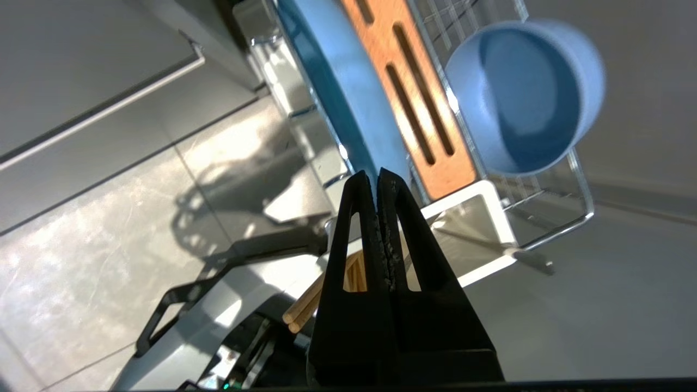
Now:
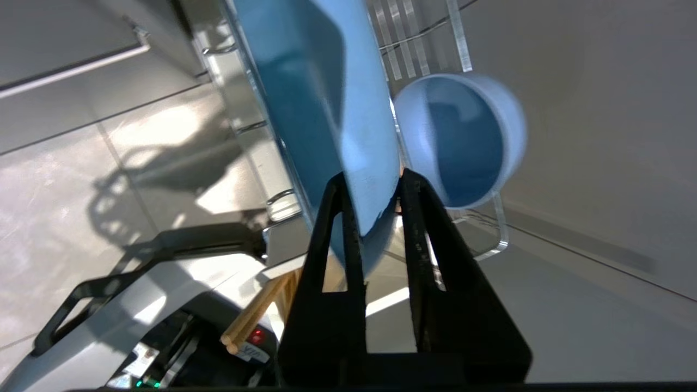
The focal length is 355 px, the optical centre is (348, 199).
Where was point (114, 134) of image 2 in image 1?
[188, 154]
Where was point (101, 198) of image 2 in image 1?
[182, 214]
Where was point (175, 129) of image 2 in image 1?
[240, 144]
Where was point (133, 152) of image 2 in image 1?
[205, 169]
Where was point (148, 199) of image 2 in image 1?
[222, 212]
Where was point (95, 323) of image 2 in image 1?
[182, 326]
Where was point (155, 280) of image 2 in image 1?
[230, 284]
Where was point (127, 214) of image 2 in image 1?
[204, 228]
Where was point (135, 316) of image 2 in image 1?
[215, 319]
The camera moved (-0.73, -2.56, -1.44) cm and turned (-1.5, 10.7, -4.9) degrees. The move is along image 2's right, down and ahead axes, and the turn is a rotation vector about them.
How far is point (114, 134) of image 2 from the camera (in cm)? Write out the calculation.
Match in image 1: (188, 154)
Lens distortion: small
Without the rotation = (188, 154) rotated by (1.5, -10.7, 4.9) degrees = (105, 121)
Parallax in y = 121 - 134 = -13 px
Pixels from centre = 121 - 199 = -78 px
Depth = (focal length * move down - pixels from centre * move ahead) / parallax = (355 * (-2.56) - (-78) * (-1.44)) / (-13) = (-908.8 - 112.32) / (-13) = -1021.12 / (-13) = 78.5 cm
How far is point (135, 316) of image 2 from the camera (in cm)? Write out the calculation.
Match in image 1: (215, 319)
Lens distortion: small
Without the rotation = (215, 319) rotated by (1.5, -10.7, 4.9) degrees = (124, 304)
Parallax in y = 304 - 316 = -12 px
Pixels from centre = 304 - 199 = 105 px
Depth = (focal length * move down - pixels from centre * move ahead) / parallax = (355 * (-2.56) - 105 * (-1.44)) / (-12) = (-908.8 - (-151.2)) / (-12) = -757.6 / (-12) = 63.1 cm
